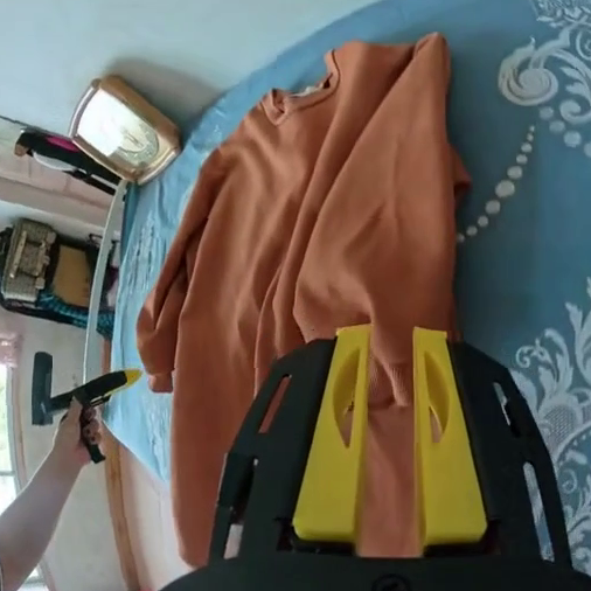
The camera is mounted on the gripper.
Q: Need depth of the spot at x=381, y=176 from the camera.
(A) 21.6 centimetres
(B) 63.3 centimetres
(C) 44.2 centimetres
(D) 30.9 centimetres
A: (D) 30.9 centimetres
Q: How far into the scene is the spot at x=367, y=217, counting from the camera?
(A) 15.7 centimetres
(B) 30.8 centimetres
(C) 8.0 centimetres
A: (B) 30.8 centimetres
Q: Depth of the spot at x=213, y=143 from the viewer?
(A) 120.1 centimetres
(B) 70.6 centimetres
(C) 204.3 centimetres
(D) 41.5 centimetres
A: (B) 70.6 centimetres
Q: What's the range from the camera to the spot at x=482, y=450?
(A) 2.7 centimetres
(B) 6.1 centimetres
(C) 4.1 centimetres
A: (B) 6.1 centimetres
